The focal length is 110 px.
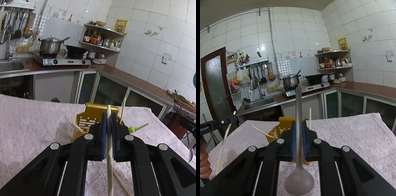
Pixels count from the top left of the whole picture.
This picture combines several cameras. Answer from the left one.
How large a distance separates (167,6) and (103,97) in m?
1.92

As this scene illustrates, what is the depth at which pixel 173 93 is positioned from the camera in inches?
51.83

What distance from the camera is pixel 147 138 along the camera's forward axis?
1.548 feet

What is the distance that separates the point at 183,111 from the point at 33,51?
204.5cm

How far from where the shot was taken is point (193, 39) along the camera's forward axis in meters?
0.99

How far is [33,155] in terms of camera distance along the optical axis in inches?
10.23

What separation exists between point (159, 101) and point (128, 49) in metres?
1.10

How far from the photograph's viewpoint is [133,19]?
1505 millimetres

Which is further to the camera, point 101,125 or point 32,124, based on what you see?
point 32,124

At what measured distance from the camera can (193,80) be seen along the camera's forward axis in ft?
3.87

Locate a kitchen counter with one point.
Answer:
(135, 79)

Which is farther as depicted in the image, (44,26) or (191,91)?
(191,91)

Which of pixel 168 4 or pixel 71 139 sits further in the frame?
pixel 168 4

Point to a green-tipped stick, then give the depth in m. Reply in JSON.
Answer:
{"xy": [132, 129], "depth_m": 0.271}

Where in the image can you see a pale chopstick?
(110,168)

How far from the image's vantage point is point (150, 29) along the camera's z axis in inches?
54.62

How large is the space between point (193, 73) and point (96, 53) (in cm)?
174.9

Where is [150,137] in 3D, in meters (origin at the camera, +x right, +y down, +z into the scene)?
(0.253, 0.203, 0.473)

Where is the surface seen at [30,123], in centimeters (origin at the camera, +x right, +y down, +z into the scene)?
(-26.6, 10.2, 36.4)

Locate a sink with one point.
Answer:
(4, 67)

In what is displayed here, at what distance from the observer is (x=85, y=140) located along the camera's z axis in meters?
0.08

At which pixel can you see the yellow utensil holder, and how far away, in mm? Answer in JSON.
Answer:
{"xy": [89, 118], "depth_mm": 333}

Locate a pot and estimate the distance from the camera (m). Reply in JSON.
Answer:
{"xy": [50, 46], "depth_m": 0.986}
